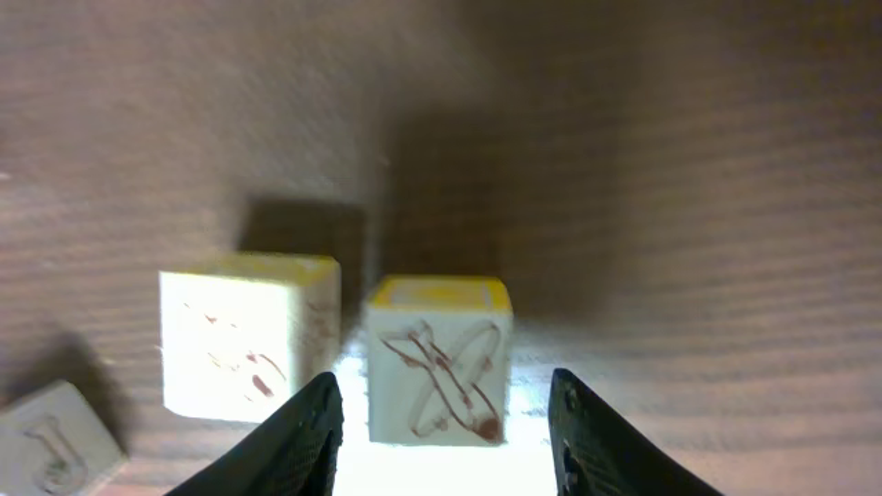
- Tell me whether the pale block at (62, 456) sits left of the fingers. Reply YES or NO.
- YES.
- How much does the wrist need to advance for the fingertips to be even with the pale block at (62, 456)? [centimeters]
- 1.0 cm along the approach axis.
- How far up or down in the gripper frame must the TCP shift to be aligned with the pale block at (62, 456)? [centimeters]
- You'd move 2.7 cm down.
